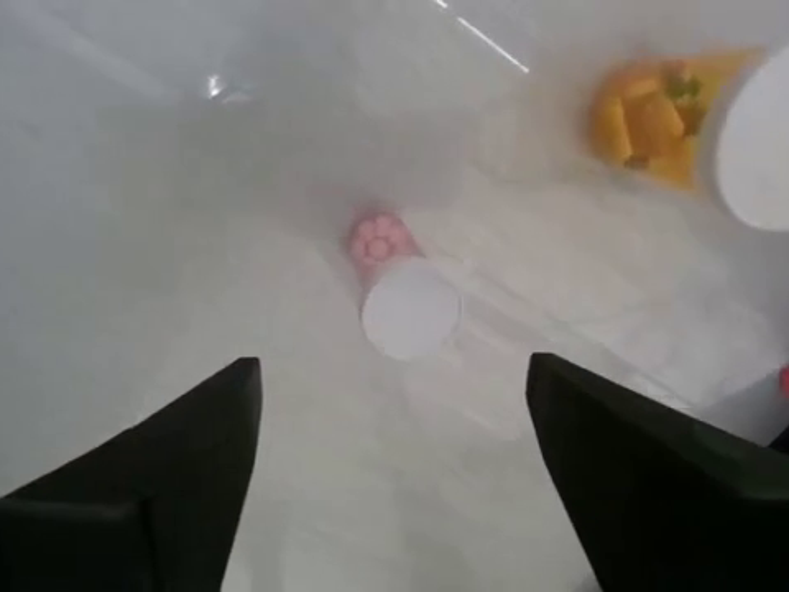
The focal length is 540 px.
Determine the lateral and vertical displacement of the end effector required to align it with the white round cap at (406, 305) in the gripper's own frame. [inches]
0.1 inches to the right; 0.4 inches up
you need to point at the broad white cap at (753, 122) - up or down in your camera picture?
Up
Determine the axial distance between the fingertips and the white round cap at (406, 305). [inches]
Approximately 0.6 inches
I'm aiming for the broad white cap at (753, 122): left or right from here?
Right
